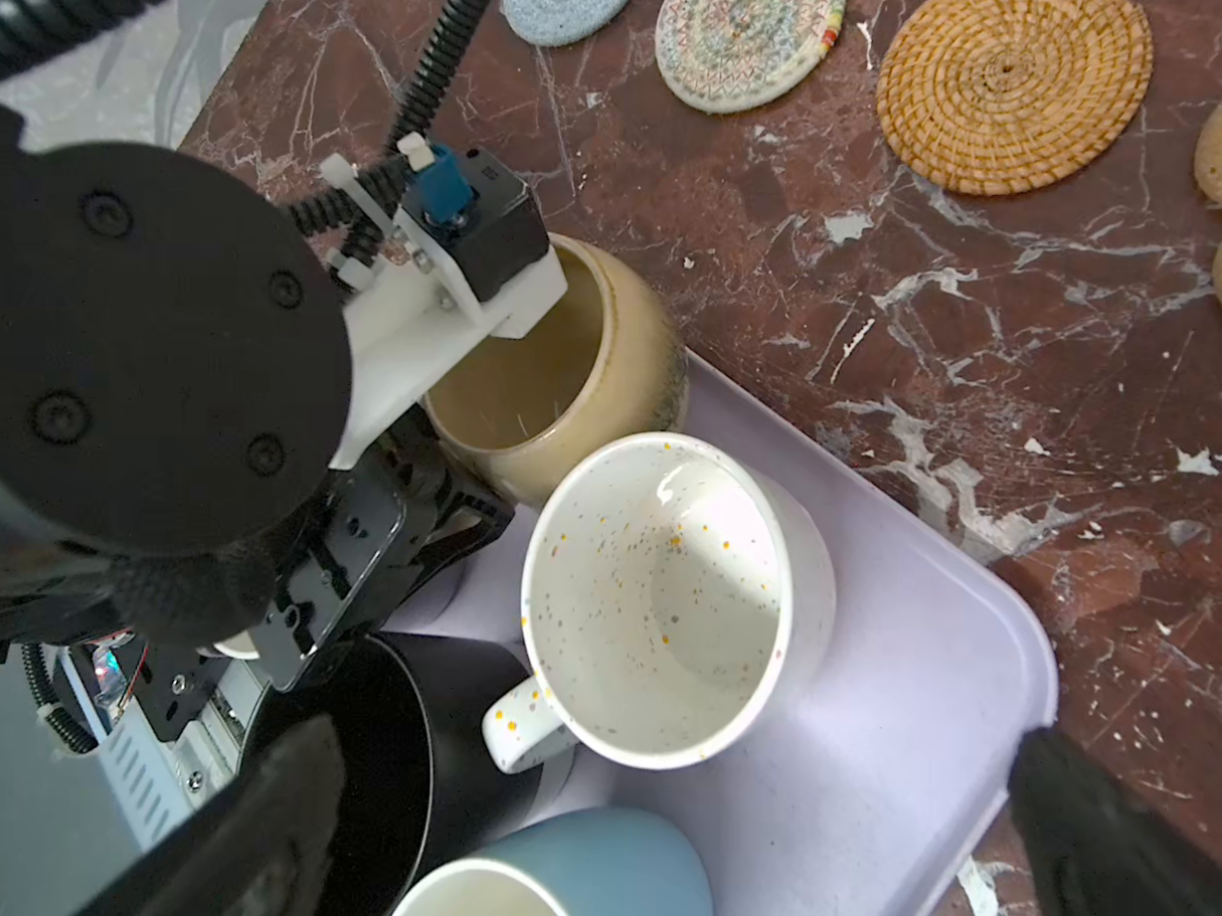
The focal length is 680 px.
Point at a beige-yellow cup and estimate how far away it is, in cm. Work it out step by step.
Position in the image: (612, 376)
Opposite edges: (493, 486), (647, 283)
Size in the image = sqrt((647 - 493)**2 + (486 - 283)**2) = 255 px
True size ~ 9.0 cm
Distance = focal length * true size / size in the image = 680 * 9.0 / 255 = 24.0 cm
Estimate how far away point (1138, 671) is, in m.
0.230
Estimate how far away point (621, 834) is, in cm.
23.7
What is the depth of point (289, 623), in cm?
19.7
